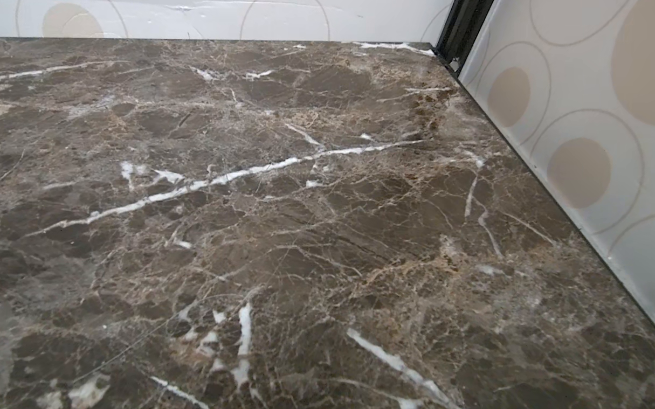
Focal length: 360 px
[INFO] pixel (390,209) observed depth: 25.0 centimeters
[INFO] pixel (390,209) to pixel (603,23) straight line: 23.9 centimeters
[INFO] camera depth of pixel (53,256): 18.2 centimeters
